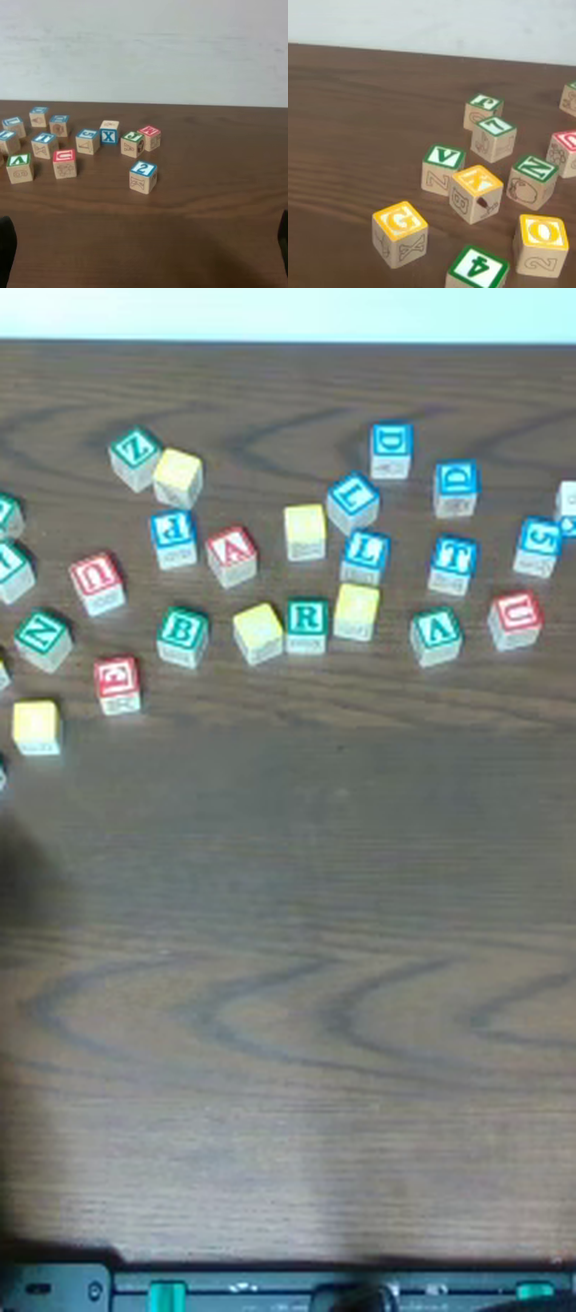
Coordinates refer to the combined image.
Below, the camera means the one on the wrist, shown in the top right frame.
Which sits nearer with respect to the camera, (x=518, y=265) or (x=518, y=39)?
(x=518, y=265)

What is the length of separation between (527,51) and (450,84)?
0.137 meters

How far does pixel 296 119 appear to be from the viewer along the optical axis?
452 mm

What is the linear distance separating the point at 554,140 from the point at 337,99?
248mm

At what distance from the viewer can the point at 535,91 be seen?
53.4 centimetres

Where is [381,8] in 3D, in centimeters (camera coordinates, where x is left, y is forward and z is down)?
(7.3, 59.2, -19.2)

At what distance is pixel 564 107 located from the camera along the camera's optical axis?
495mm

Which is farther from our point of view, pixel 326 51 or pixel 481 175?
pixel 326 51

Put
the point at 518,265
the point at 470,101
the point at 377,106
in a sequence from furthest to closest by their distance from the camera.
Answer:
the point at 377,106, the point at 470,101, the point at 518,265

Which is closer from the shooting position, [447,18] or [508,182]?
[508,182]

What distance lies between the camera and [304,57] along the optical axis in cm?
59.3

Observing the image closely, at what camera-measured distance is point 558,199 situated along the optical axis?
37.1 cm

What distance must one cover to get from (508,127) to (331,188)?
17.2 centimetres

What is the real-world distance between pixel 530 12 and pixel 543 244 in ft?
1.246

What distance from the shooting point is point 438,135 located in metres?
0.442

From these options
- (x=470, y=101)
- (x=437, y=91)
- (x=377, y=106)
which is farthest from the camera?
(x=437, y=91)

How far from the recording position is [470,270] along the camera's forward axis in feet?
0.864

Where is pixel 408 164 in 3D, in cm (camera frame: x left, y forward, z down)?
(2.3, 39.7, 1.9)

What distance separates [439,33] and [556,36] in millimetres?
157

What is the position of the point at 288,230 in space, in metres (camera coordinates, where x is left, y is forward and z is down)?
(0.112, 0.318, 0.068)

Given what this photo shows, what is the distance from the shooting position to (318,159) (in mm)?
396

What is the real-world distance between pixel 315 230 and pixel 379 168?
0.093 metres

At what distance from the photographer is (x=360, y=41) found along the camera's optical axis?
0.624 m
